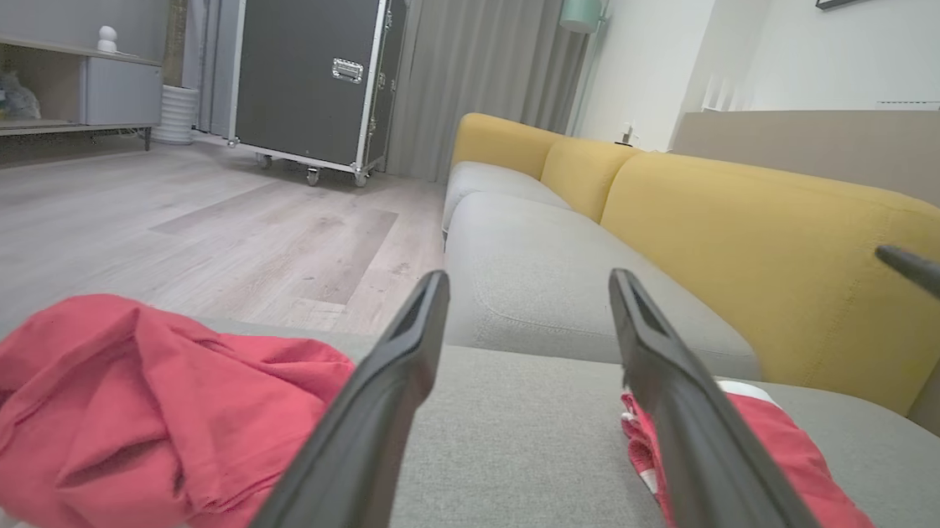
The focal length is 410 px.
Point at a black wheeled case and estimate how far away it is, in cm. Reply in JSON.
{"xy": [312, 56], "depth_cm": 217.5}
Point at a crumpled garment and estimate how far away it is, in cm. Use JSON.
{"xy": [132, 407], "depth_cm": 18.6}
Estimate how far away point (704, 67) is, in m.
1.826
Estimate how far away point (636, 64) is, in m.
2.428
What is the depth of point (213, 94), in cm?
305.3
